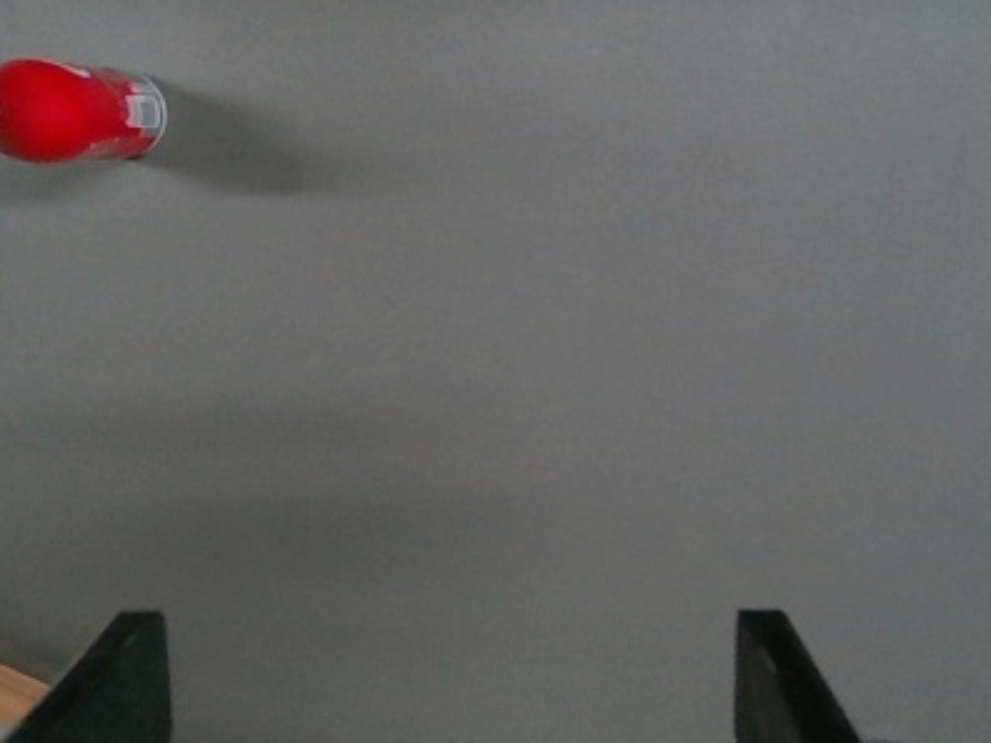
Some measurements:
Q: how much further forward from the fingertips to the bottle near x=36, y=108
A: 28.8 centimetres
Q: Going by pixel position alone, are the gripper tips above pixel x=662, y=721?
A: yes
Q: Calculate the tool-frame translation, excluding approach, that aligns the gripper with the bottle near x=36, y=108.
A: left by 20.0 centimetres; up by 10.1 centimetres
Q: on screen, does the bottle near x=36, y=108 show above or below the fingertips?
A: above
